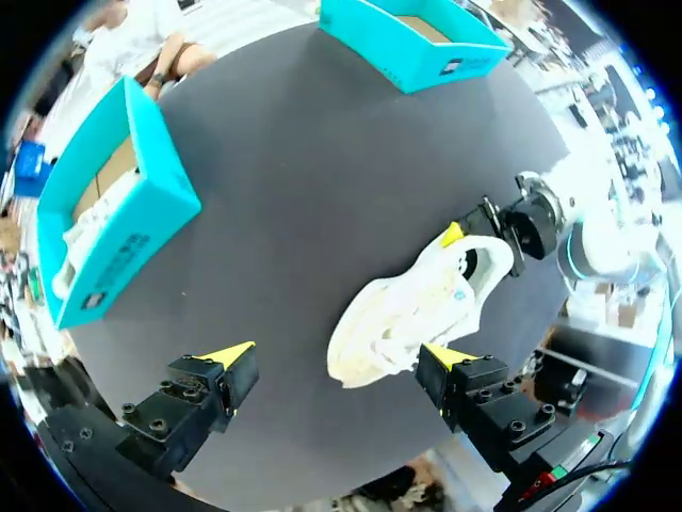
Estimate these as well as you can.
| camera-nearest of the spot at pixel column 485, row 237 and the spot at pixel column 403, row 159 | The spot at pixel column 485, row 237 |
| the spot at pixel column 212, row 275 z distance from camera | 29.2 cm |
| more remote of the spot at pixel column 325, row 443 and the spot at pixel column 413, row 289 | The spot at pixel column 325, row 443 |
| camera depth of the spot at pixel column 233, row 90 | 29.2 cm |
